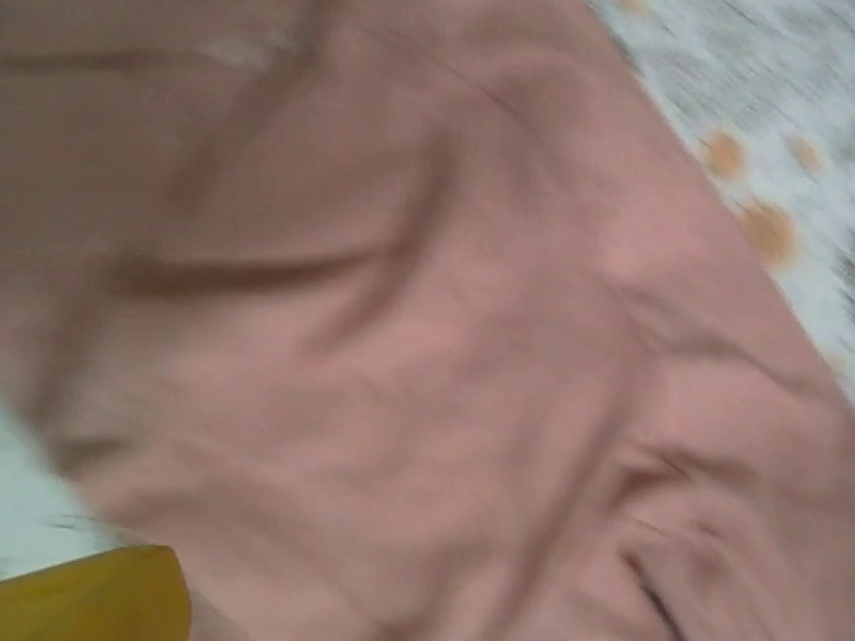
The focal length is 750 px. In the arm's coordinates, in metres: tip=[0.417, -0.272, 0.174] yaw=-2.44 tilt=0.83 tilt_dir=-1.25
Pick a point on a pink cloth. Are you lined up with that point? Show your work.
Pink cloth: pixel (339, 261)
Where the gripper would land if lowered straight down: (368, 549)
Error right in the picture ≈ -0.016 m
Error up in the picture ≈ 0.093 m
Picture right, in the arm's axes = (cos(yaw), sin(yaw)) = (cos(-2.44), sin(-2.44)) = (-0.764, -0.645)
Picture up, in the arm's axes = (-sin(yaw), cos(yaw)) = (0.645, -0.764)
Move = error right · picture right + error up · picture up = -0.016 · (-0.764, -0.645) + 0.093 · (0.645, -0.764) = (0.072, -0.061) m
New position = tip + move = (0.417, -0.272) + (0.072, -0.061) = (0.489, -0.333) m
Length of the move = √(0.072² + (-0.061)²) = 0.094 m
Lined up (within 0.02 m)? 0.094 ≥ 0.02, so no
